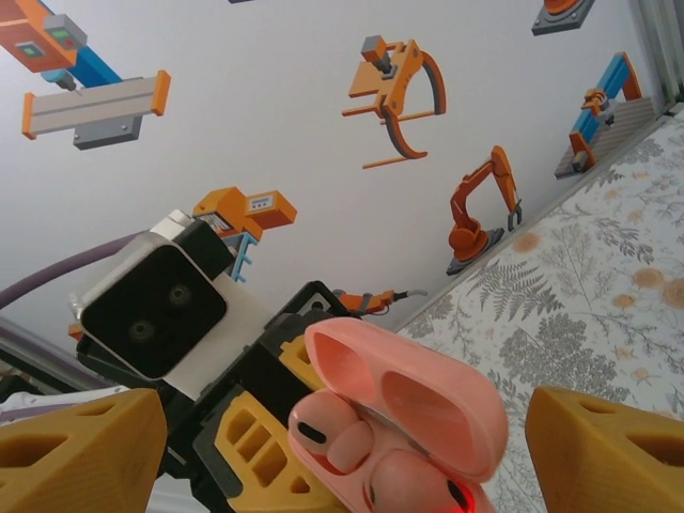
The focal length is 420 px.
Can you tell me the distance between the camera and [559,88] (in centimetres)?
64.7

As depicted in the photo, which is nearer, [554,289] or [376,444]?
[376,444]

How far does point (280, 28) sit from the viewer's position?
52.3 centimetres

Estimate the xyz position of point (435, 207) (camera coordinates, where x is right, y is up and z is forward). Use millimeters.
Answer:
(152, 78, 693)

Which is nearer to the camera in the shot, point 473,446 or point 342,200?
point 473,446

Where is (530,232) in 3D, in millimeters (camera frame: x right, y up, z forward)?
(289, 36, 648)

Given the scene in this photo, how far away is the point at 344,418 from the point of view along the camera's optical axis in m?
0.103

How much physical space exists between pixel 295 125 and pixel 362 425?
1.754 feet

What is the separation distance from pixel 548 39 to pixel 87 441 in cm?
72.7

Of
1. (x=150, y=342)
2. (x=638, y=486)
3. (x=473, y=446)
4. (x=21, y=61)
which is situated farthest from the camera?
(x=21, y=61)

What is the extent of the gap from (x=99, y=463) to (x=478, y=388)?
0.069 meters

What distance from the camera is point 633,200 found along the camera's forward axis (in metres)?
0.570

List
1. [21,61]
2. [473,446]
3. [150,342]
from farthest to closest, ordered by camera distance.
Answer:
[21,61] → [150,342] → [473,446]

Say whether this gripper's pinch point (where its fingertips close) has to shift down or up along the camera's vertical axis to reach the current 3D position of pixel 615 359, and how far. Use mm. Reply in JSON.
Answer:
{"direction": "down", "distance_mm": 78}

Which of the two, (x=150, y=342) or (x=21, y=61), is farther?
(x=21, y=61)

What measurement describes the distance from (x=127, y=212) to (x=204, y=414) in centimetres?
49.9

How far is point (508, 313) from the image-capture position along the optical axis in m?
0.576

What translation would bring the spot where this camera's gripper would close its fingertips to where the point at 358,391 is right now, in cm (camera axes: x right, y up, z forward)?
(0.3, 0.0, 1.3)

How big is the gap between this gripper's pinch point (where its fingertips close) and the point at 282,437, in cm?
4.5

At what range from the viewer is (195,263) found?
163 mm

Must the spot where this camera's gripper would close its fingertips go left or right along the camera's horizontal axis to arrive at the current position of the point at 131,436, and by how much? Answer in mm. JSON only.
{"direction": "left", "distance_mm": 42}

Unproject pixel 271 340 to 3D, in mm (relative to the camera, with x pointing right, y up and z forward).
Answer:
(-28, -34, 167)

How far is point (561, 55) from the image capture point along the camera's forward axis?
62.4cm

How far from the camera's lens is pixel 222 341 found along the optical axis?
178mm

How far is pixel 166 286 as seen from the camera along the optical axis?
0.153 meters

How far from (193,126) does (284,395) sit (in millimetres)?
484

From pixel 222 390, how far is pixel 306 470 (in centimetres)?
6.6
